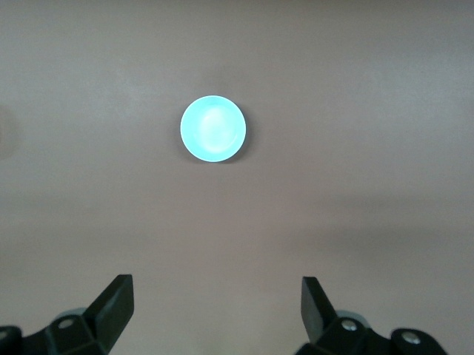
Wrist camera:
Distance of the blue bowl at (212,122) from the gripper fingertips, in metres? Estimated at 0.43 metres.
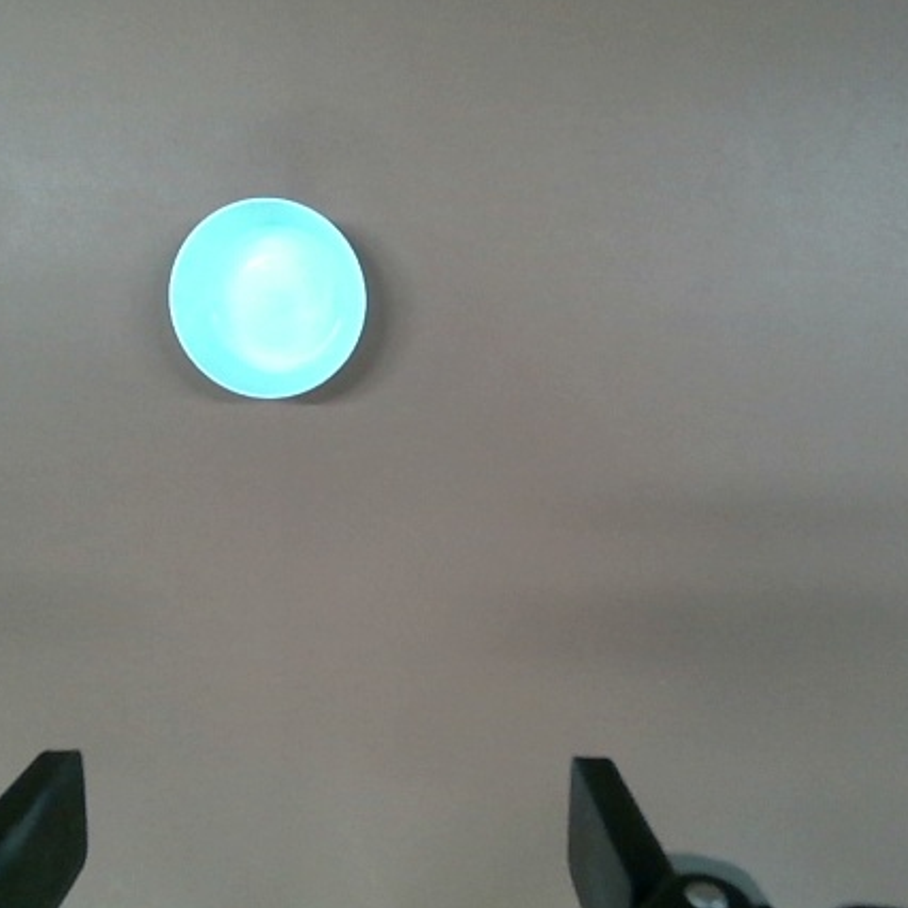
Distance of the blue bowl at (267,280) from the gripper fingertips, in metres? Estimated at 0.42 metres.
